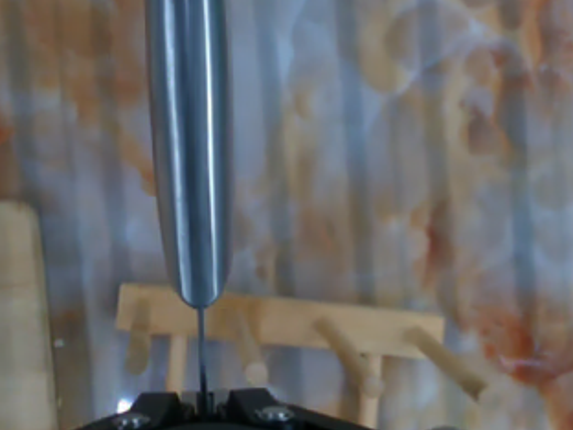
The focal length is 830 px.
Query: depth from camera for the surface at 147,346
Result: 15.8 inches
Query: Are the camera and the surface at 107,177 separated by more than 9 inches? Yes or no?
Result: yes
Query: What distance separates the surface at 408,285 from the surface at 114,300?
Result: 5.8 inches
